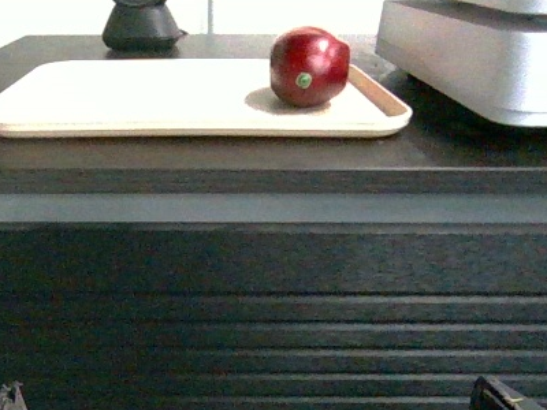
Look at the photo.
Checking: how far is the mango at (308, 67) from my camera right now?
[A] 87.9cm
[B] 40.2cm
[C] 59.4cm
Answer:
B
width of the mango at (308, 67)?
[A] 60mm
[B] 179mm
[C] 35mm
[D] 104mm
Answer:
A
